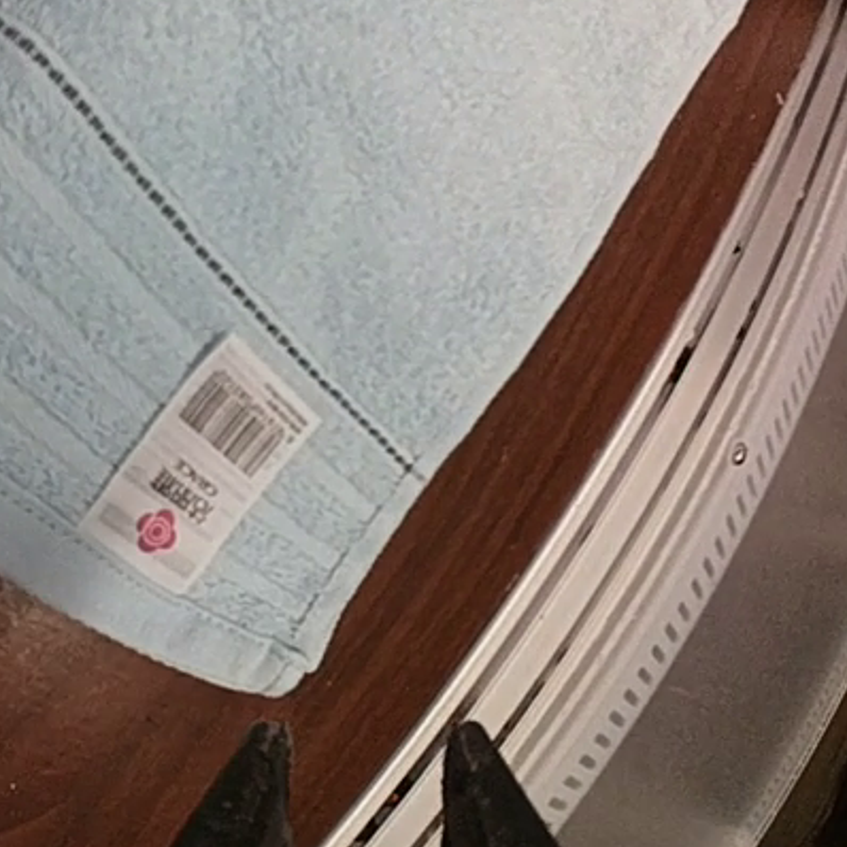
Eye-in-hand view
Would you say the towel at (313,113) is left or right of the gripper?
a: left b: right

a

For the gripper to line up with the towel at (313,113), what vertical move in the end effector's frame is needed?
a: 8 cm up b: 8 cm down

a

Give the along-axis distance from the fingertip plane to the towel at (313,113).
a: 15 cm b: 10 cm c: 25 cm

b

